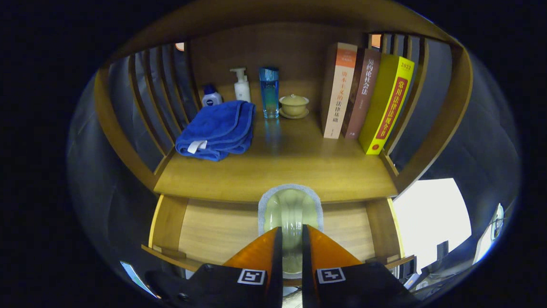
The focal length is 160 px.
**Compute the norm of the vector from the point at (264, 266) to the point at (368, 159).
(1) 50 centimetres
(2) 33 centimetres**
(2) 33 centimetres

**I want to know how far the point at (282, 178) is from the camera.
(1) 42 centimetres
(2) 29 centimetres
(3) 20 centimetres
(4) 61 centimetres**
(2) 29 centimetres

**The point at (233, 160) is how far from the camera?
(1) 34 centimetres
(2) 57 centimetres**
(1) 34 centimetres

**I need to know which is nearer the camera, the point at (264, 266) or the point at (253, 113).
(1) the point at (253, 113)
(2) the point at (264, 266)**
(2) the point at (264, 266)

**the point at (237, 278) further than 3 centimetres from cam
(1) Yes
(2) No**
(1) Yes

